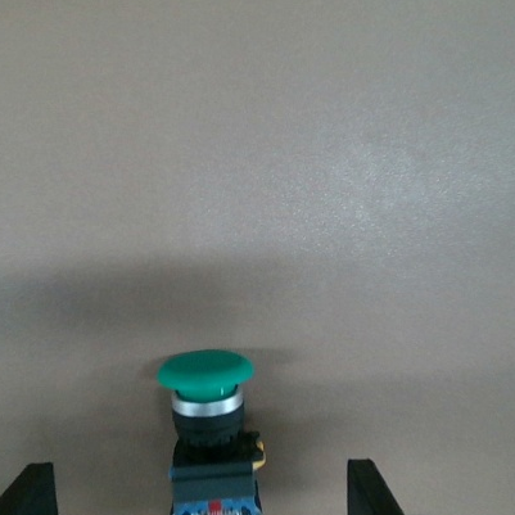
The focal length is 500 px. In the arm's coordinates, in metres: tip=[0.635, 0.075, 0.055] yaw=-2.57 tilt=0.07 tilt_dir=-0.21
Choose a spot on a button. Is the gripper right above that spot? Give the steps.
Button: at (208, 456)
Where the gripper would land: (210, 433)
Gap right in the picture ≈ -0.001 m
Gap up in the picture ≈ -0.010 m
Picture right, in the arm's axes = (cos(yaw), sin(yaw)) = (cos(-2.57), sin(-2.57)) = (-0.841, -0.541)
Picture up, in the arm's axes = (-sin(yaw), cos(yaw)) = (0.541, -0.841)
Move = gap right × picture right + gap up × picture up = -0.001 × (-0.841, -0.541) + (-0.010) × (0.541, -0.841) = (-0.005, 0.009) m
New position = tip + move = (0.635, 0.075) + (-0.005, 0.009) = (0.630, 0.084) m
Length of the move = √((-0.005)² + 0.009²) = 0.010 m
Lined up (within 0.02 m)? 0.010 < 0.02, so yes
